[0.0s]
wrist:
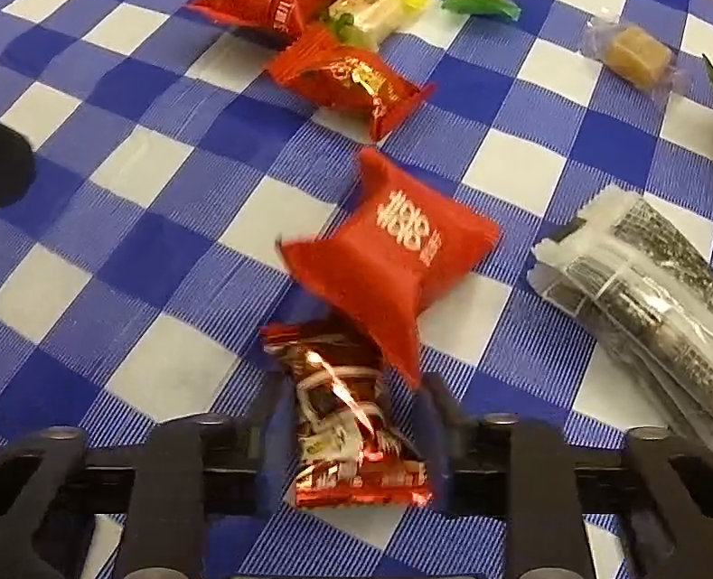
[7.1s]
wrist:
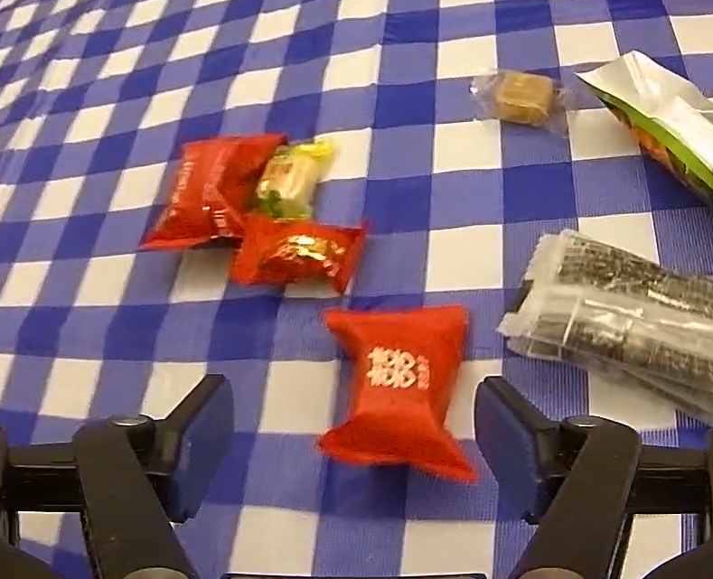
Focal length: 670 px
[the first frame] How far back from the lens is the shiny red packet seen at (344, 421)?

14.8 centimetres or so.

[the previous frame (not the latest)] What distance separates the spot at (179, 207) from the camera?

Maybe 20.5 centimetres.

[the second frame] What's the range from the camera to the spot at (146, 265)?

Looks like 29.6 centimetres.

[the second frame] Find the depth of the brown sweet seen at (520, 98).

About 26.4 centimetres.

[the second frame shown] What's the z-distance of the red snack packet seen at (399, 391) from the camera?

That's 20.0 centimetres.

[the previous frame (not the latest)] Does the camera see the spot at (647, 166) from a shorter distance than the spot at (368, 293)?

No.

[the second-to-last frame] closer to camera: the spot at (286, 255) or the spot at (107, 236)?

The spot at (286, 255), I think.

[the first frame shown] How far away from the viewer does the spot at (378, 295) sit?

It's 16.3 centimetres away.

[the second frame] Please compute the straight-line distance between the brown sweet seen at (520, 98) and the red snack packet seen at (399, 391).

About 13.7 centimetres apart.

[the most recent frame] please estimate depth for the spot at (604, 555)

That's 6.4 centimetres.

